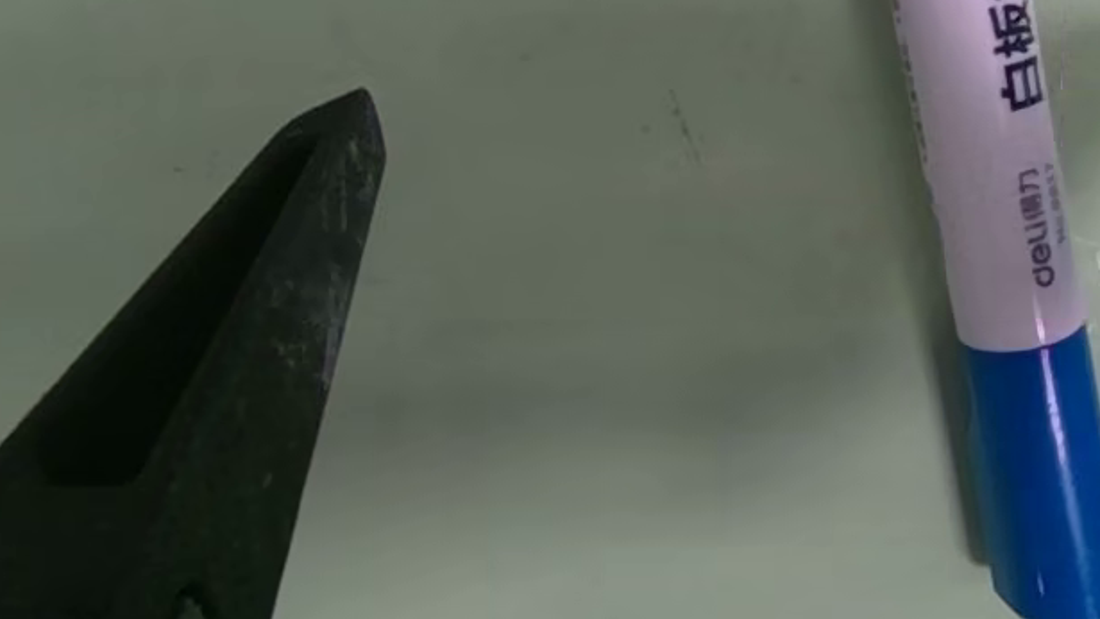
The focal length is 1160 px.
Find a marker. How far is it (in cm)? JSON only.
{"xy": [1023, 310], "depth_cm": 13.5}
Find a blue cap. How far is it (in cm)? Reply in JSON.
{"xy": [1040, 435], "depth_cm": 13.9}
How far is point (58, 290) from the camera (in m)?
0.14
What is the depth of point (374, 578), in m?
0.15
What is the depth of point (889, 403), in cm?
15.3
